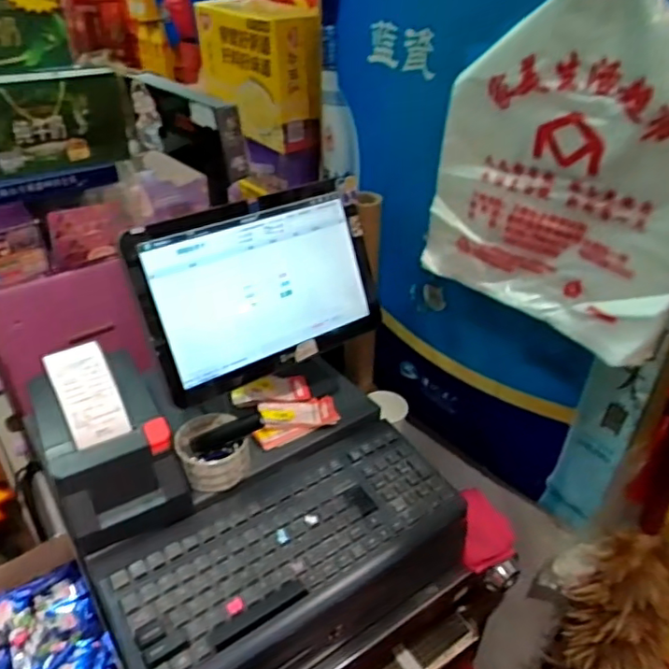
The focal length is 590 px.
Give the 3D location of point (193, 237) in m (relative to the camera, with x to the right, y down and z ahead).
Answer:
(-0.154, -0.106, 0.643)

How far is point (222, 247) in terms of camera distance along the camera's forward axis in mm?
659

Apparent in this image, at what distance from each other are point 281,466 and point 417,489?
164 millimetres

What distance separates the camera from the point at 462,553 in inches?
29.15

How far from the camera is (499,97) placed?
643 mm

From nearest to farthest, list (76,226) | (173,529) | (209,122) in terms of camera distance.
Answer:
1. (209,122)
2. (173,529)
3. (76,226)

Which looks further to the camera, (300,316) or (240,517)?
(300,316)

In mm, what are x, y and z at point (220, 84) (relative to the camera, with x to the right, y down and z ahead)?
(-217, -473, 1110)

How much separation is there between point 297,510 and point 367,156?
534 mm

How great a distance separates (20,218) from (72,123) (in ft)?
4.480

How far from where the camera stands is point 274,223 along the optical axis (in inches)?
27.33

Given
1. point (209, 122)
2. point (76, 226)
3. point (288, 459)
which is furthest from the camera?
point (76, 226)

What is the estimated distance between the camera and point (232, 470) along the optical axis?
66.1 cm

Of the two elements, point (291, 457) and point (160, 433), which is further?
point (291, 457)

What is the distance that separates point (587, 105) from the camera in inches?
22.80

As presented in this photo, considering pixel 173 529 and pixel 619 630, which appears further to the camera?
pixel 619 630

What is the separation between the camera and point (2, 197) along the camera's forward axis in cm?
194.1

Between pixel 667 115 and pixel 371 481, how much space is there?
1.593 ft

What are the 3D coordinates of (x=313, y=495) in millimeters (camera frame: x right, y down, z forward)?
(-24, 188, 682)

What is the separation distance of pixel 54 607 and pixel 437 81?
767 mm

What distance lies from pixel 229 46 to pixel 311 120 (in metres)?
0.191

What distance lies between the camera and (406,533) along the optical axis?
2.166 ft

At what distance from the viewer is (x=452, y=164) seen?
721 millimetres
